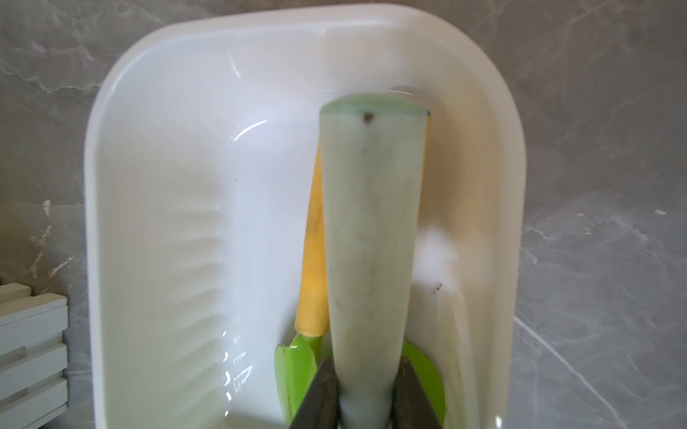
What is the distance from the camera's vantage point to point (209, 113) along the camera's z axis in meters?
0.14

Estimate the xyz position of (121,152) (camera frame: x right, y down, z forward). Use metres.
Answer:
(-0.094, -0.025, 0.120)

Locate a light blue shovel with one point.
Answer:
[367, 233]

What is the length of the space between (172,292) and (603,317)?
222 mm

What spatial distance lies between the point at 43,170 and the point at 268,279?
199 mm

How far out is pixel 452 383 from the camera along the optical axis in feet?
0.49

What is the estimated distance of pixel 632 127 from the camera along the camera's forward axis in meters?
0.12

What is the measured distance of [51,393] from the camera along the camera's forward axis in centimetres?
21.8

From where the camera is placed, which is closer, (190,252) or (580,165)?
(580,165)

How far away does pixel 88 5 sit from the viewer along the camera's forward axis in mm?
198

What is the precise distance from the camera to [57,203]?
21.8 cm

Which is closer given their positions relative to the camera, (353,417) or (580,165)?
(353,417)

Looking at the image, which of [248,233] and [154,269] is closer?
[154,269]

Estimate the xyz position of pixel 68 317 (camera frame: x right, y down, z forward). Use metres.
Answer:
(-0.214, 0.075, 0.223)

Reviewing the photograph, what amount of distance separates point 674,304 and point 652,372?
0.111 feet

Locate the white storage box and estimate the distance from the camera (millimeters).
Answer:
[94,193], 117 millimeters

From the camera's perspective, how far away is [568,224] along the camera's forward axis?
130 millimetres

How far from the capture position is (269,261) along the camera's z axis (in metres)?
0.17

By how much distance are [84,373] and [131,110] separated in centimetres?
22.3
